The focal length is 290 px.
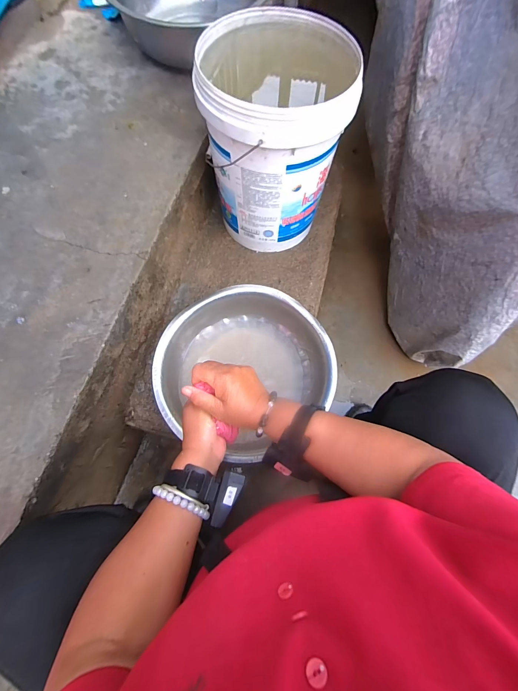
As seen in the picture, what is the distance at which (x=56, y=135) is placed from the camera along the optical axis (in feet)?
2.10

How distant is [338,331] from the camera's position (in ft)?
2.96

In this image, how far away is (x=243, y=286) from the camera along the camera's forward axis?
25.66 inches

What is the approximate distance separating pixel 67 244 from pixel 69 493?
1.523ft

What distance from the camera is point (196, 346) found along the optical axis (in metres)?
0.68

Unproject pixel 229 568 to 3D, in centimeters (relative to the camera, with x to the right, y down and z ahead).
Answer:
(-2.6, 19.5, 25.6)

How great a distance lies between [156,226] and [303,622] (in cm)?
61.0

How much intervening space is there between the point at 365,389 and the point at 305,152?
604mm

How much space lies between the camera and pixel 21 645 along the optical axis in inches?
11.00

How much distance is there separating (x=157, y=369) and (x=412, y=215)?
0.68 m

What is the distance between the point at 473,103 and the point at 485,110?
0.03 metres

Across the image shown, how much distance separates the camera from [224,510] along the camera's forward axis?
1.226 ft

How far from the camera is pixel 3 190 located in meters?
0.59

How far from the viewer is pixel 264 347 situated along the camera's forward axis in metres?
0.68

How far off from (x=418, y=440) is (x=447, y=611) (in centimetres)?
20.9

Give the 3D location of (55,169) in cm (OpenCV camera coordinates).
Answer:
(-42.1, -36.3, 60.6)

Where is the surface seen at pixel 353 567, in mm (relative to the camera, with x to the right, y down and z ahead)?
(70, 164, 217)

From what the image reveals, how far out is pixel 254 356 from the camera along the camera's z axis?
67.3 centimetres

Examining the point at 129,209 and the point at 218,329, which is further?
the point at 218,329

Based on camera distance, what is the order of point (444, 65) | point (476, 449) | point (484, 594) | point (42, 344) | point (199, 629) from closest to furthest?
point (484, 594), point (199, 629), point (476, 449), point (42, 344), point (444, 65)

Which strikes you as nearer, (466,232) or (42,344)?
(42,344)

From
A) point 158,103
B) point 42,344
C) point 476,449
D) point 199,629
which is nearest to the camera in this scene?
point 199,629

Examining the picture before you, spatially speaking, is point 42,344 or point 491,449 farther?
point 42,344
